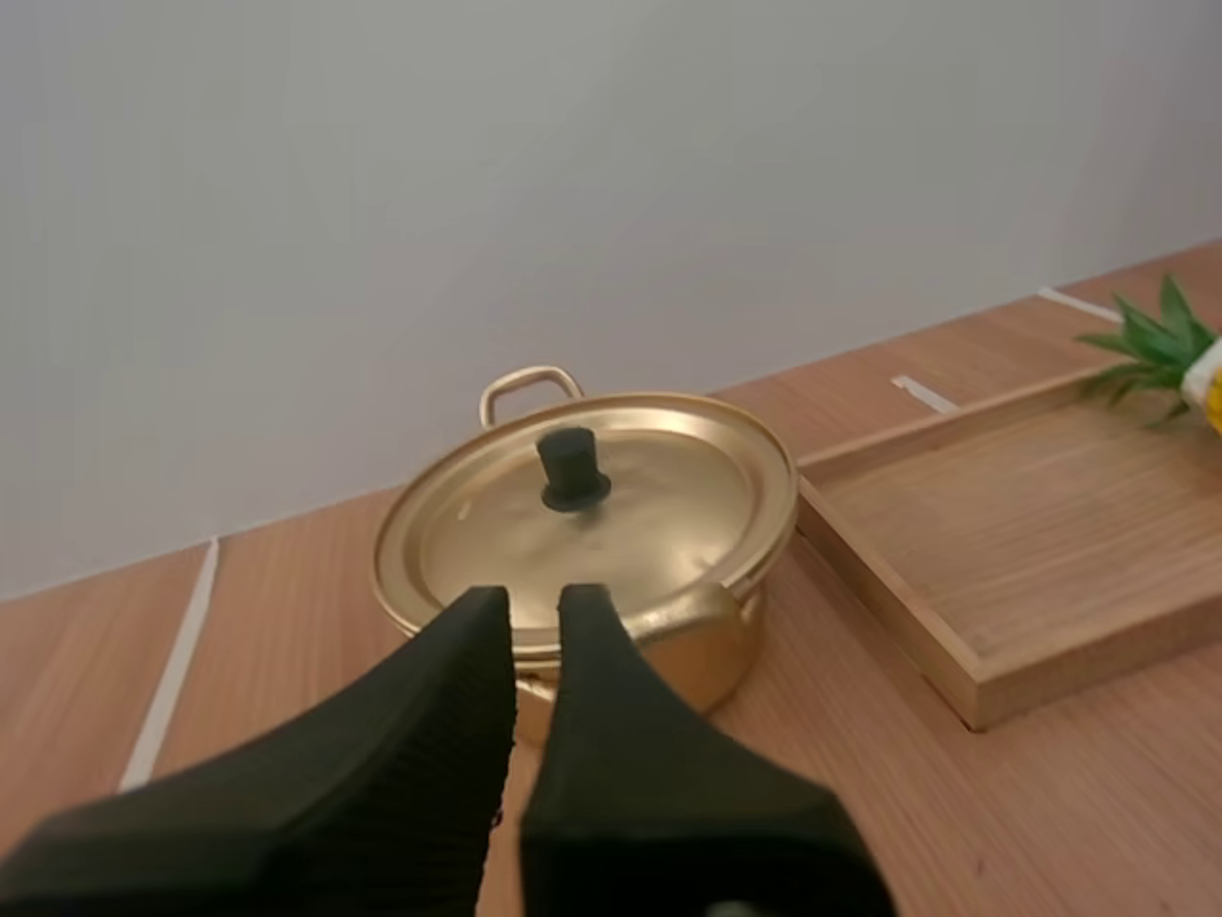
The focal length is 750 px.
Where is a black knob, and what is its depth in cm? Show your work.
Pixel: (569, 470)
Edges: (568, 426), (577, 510)
Span in the image = sqrt((577 - 568)**2 + (510 - 426)**2) = 84 px
Real span ~ 3.2 cm
Depth = focal length * real span / span in the image = 750 * 3.2 / 84 = 28.6 cm
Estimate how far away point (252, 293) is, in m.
0.42
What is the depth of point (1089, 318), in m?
0.51
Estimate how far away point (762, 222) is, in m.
0.48
